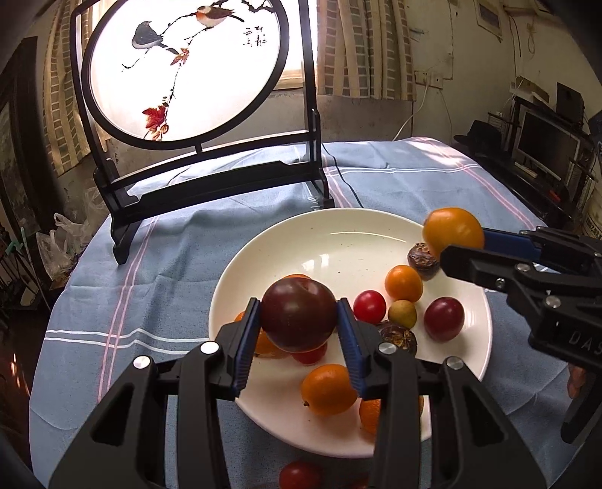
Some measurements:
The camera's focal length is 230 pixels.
Prompt: Who is nearer to the camera, the spot at pixel 110,154 or the spot at pixel 354,261?
Response: The spot at pixel 354,261

Prompt: Give me the range from the camera to the spot at pixel 195,196. A rough figure will do. Write numbers in words.
Response: Thirty-three centimetres

Prompt: What's the depth to the spot at pixel 285,336? A rough figure will do. Write numbers in words.
Response: Ten centimetres

Prompt: Give me the depth of the spot at pixel 441,352. A rough figure will do. Write numbers in words.
Response: Sixteen centimetres

Prompt: In the actual world, the spot at pixel 326,247 is how far from the spot at pixel 195,196? A rough figure will do. Write numbers in words.
Response: Twenty-two centimetres

Prompt: Depth reading at the spot at pixel 326,247? A rough figure will do. Write numbers in words.
Response: Twenty-seven centimetres

